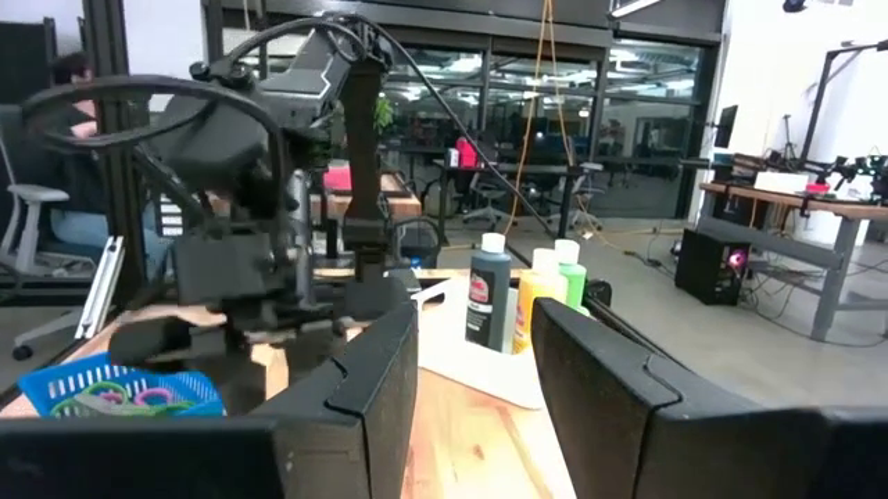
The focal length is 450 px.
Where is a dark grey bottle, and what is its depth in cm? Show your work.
Pixel: (491, 262)
Edge pixels: (469, 292), (508, 292)
Size in pixels = 508 - 469 = 39 px
True size ≈ 4.7 cm
Distance from the camera = focal length · true size / size in pixels = 450 · 4.7 / 39 = 54.2 cm
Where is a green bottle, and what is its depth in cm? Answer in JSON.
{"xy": [565, 247], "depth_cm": 51.5}
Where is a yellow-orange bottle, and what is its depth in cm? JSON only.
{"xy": [544, 283], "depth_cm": 45.8}
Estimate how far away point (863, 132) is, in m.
3.316
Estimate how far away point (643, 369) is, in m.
0.071
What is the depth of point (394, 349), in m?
0.078
